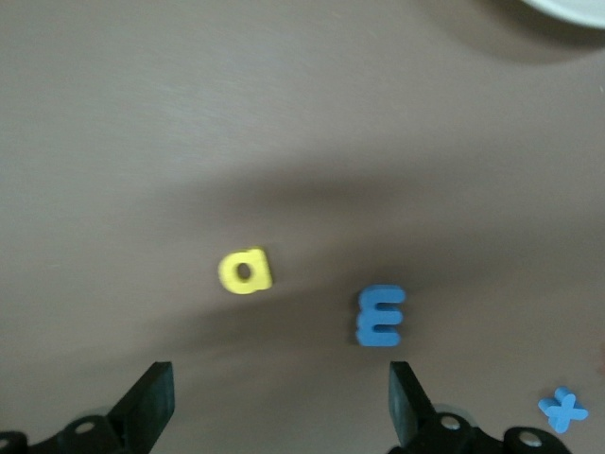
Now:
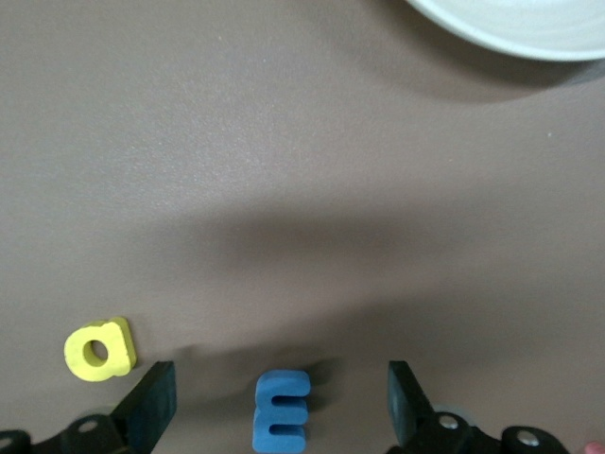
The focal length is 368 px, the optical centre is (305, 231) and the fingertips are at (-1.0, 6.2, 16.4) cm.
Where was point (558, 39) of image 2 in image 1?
out of view
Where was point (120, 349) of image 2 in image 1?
[262, 270]
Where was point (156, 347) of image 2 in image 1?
[286, 268]
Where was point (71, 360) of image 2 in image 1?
[224, 278]
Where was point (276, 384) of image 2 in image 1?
[377, 294]
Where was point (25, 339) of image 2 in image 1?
[185, 263]
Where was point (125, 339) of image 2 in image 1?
[264, 262]
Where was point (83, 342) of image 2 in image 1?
[233, 264]
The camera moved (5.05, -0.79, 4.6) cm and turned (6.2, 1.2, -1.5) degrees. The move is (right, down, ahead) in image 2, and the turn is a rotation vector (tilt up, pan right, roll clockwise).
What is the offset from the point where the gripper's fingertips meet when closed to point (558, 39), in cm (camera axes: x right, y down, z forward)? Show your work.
In image 1: out of view, so can't triangulate
Depth by eye ~ 14.7 cm
Right of the camera ~ 10.2 cm
Down from the camera ~ -7.8 cm
Offset = (right, down, depth) - fingertips = (10.2, -7.8, 14.7) - (-1.0, 6.2, 16.4) = (11.2, -14.0, -1.7) cm
Between the fingers? no
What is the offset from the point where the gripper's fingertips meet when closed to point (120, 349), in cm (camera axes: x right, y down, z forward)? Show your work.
In image 1: (262, 270)
Lens distortion: small
With the camera's turn undone = (262, 270) rotated by (-6.2, -1.2, 1.5) degrees = (252, 310)
Parallax in x = 252 - 120 = 132 px
Pixels from centre = 252 - 305 = -53 px
Depth = (focal length * move right - pixels from centre * move ahead) / parallax = (368 * 5.05 - (-53) * 4.6) / 132 = (1858.4 - (-243.8)) / 132 = 2102.2 / 132 = 15.9 cm
Right of the camera = (x - centre x) * depth / focal length = (120 - 305) * 15.9 / 368 = -8.0 cm
Down from the camera = (y - centre y) * depth / focal length = (349 - 231) * 15.9 / 368 = 5.1 cm
Offset = (right, down, depth) - fingertips = (-8.0, 5.1, 15.9) - (-1.0, 6.2, 16.4) = (-7.0, -1.1, -0.5) cm
Between the fingers? no
